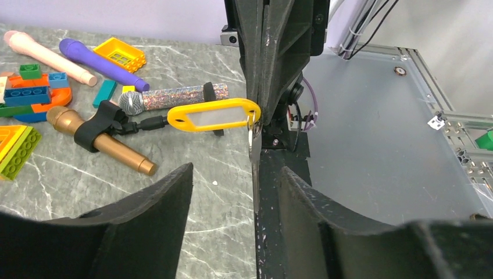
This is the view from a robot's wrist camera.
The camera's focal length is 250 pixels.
From end to end, how long is the yellow key tag? Answer in a sentence.

It's 48 mm long.

Where along the depth axis is the yellow triangle, counting from the camera? Tell me briefly.

Approximately 443 mm.

The yellow key tag and the gold toy microphone at 65,120: which one is nearer to the camera? Answer in a sentence.

That would be the yellow key tag.

How far off is the silver key from whoever took this picture? Tell me briefly.

Maybe 131 mm.

